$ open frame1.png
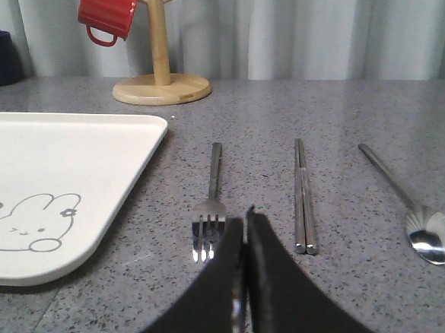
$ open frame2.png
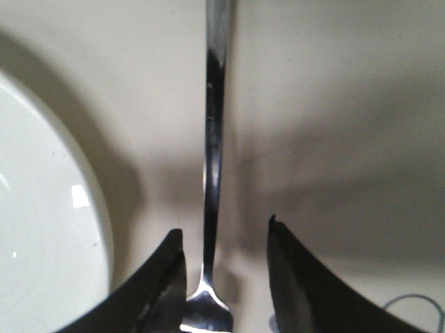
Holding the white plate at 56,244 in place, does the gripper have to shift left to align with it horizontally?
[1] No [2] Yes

2

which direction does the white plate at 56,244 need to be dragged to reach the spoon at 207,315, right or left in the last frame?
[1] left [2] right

2

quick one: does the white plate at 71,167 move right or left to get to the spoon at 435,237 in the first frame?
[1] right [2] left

1

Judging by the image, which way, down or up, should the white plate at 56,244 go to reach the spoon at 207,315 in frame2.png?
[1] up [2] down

2

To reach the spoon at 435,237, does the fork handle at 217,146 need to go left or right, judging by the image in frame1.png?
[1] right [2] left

1

